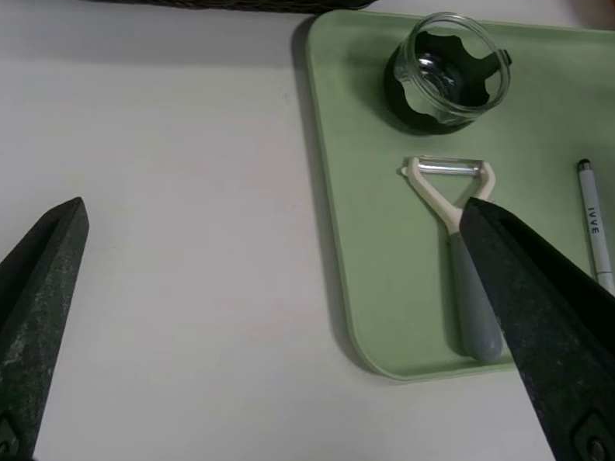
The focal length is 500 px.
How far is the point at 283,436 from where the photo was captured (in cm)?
29.3

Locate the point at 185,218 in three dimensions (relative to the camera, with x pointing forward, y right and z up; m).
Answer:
(0.307, -0.077, 0.008)

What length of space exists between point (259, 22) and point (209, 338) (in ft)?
0.77

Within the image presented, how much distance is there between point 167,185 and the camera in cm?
30.9

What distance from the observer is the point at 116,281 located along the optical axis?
282 mm

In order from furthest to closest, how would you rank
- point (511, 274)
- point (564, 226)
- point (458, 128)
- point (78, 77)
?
point (564, 226)
point (458, 128)
point (78, 77)
point (511, 274)

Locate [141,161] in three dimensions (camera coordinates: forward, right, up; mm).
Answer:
(307, -105, 44)

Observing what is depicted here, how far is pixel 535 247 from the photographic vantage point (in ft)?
0.37

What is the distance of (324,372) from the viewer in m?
0.31

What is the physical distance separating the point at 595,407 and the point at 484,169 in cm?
32.3

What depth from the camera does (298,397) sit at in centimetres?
30.3

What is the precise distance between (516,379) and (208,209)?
9.26 inches

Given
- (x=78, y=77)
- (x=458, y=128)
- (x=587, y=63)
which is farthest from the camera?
(x=587, y=63)

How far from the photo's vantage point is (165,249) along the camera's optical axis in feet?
0.97

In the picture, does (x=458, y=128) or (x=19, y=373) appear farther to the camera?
(x=458, y=128)

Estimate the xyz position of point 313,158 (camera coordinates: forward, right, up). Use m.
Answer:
(0.352, 0.003, 0.050)

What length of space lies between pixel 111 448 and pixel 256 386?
0.09 meters

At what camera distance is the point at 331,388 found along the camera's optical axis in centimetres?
31.2

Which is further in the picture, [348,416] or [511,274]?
[348,416]

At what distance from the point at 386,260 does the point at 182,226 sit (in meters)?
0.14

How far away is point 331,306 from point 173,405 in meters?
0.12

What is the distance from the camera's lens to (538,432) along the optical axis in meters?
0.35

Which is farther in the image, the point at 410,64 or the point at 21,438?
the point at 410,64
